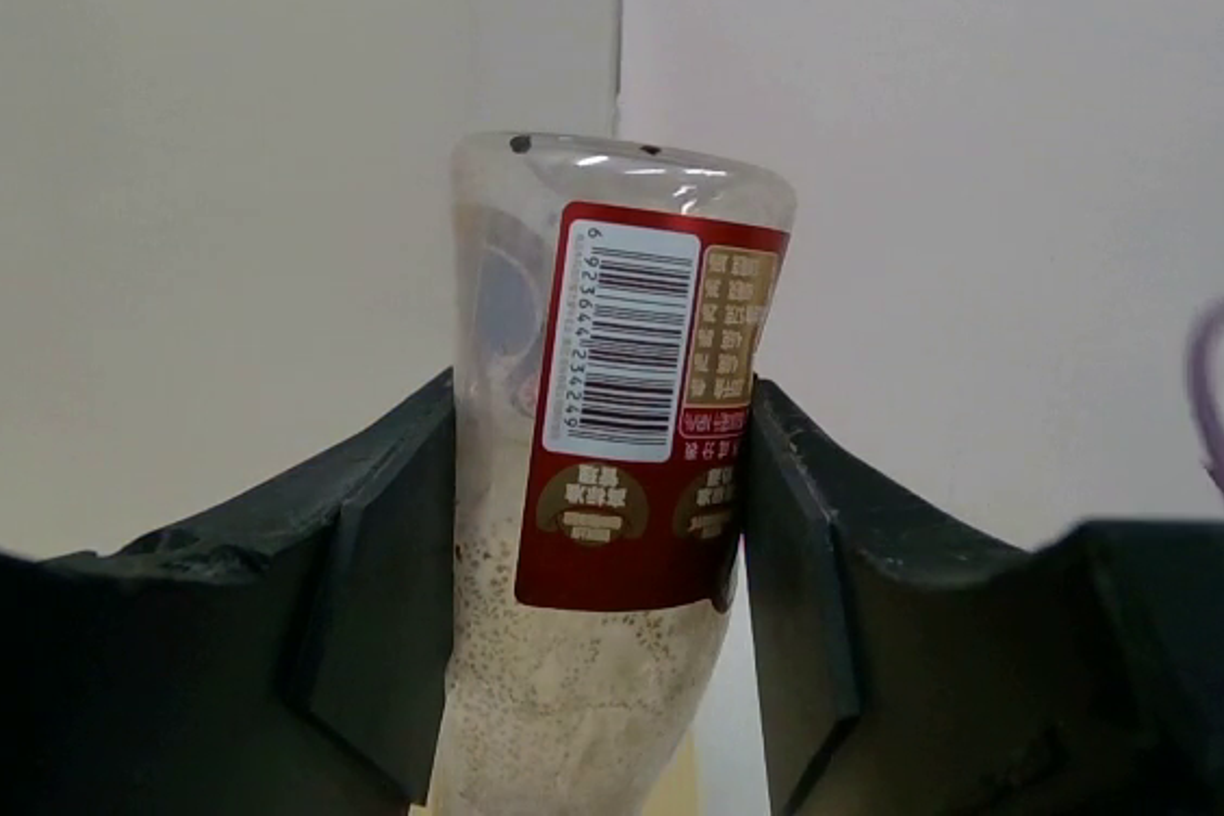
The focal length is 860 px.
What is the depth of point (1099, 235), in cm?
55.1
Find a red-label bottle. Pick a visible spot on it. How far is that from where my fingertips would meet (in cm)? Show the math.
Where the fingertips would meet: pixel (607, 398), depth ≈ 14.9 cm
Red-label bottle: pixel (626, 361), depth ≈ 11.3 cm
Forward = object depth - fingertip depth = 11.3 - 14.9 = -3.6 cm
Right of the fingertips ≈ 0.4 cm
Down from the fingertips ≈ -0.9 cm
Straight-line distance = √(forward² + right² + down²) = √((-3.6)² + 0.4² + (-0.9)²) = 3.7 cm
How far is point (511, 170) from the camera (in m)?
0.12
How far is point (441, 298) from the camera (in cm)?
63.9
